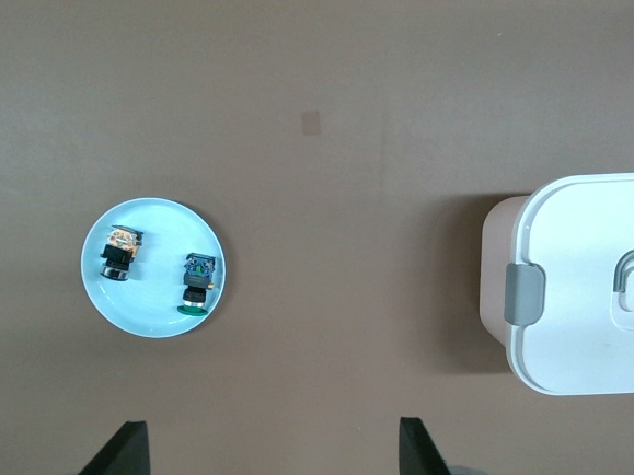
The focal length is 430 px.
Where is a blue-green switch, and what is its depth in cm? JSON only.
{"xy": [198, 284], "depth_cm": 54.0}
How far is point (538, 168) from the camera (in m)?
0.565
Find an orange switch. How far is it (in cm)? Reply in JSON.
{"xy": [119, 253], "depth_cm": 53.1}
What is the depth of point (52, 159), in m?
0.540
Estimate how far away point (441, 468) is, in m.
0.116
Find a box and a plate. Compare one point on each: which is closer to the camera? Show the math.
Box: pixel (585, 284), depth ≈ 43.3 cm
Plate: pixel (152, 317), depth ≈ 57.4 cm
Depths: 43.3 < 57.4
Answer: box
